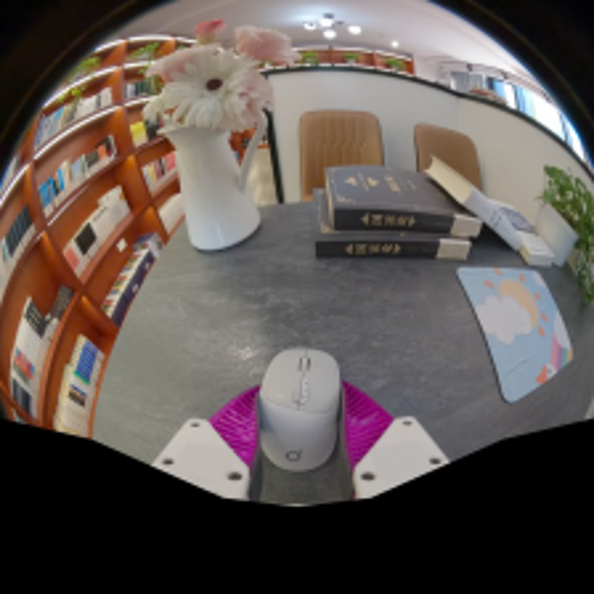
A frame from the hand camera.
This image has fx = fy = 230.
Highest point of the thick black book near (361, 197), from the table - 7.0 centimetres
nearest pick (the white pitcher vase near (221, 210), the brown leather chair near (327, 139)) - the white pitcher vase
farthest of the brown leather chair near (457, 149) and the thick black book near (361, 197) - the brown leather chair
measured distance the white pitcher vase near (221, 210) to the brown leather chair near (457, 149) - 104.9 centimetres
